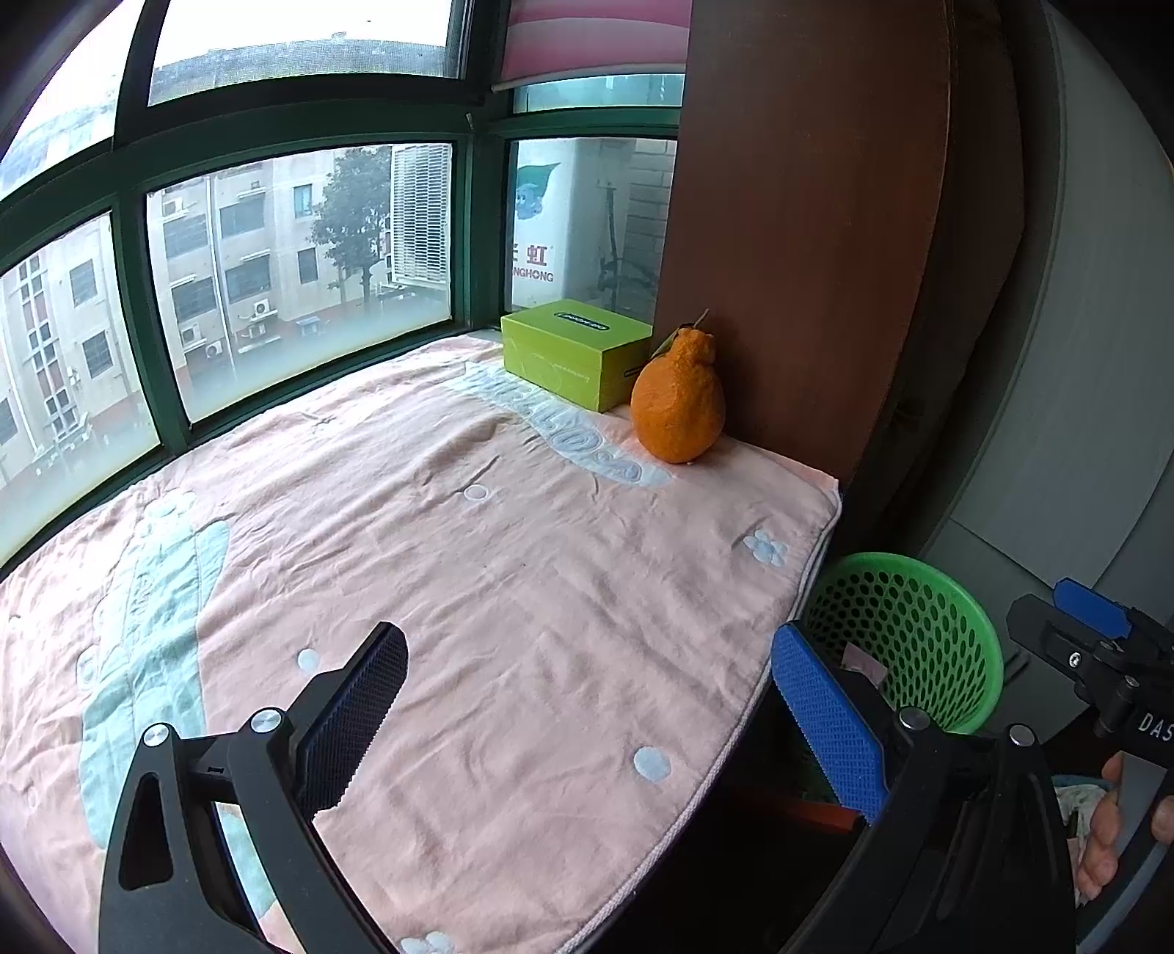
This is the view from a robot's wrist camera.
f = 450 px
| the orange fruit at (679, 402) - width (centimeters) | 10.1 |
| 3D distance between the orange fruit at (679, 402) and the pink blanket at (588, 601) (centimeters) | 22.7 |
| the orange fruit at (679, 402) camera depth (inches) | 17.7 |
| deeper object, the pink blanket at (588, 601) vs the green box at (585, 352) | green box |
